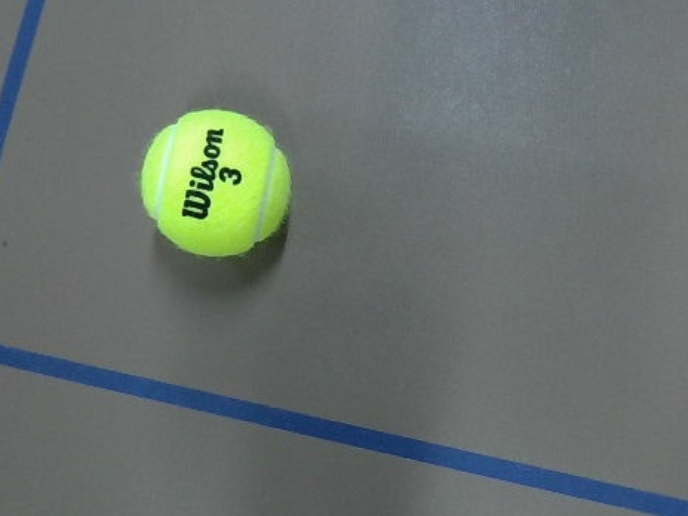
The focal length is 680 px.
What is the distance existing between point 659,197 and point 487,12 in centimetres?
13.1

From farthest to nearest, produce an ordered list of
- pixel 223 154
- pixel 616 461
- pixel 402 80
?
pixel 402 80 > pixel 616 461 > pixel 223 154

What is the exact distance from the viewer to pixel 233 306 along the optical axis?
0.357 meters

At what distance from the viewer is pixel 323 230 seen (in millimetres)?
357

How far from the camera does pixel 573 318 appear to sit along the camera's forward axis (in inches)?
13.35

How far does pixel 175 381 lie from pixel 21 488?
0.097 meters

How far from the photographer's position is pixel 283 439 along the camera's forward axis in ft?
1.138

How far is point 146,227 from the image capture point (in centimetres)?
36.7

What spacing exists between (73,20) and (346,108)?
16.1 cm

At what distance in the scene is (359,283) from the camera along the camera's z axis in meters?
0.352

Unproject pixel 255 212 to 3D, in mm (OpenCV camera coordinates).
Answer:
(-40, -20, 309)

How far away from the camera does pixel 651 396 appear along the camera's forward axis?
0.331 meters

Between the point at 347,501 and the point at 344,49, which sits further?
the point at 344,49

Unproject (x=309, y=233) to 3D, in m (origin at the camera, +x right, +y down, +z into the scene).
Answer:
(-0.018, -0.013, 0.357)

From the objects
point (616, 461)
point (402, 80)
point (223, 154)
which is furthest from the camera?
point (402, 80)

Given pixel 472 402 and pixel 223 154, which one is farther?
pixel 472 402

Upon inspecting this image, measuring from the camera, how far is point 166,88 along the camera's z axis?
374 millimetres

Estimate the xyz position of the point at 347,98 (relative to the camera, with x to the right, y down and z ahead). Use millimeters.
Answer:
(2, -84, 363)

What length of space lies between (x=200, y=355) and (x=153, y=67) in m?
0.158

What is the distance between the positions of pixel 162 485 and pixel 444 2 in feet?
0.957

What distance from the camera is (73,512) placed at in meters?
0.354

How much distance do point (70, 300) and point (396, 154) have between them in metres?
0.188

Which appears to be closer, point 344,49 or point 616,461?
point 616,461
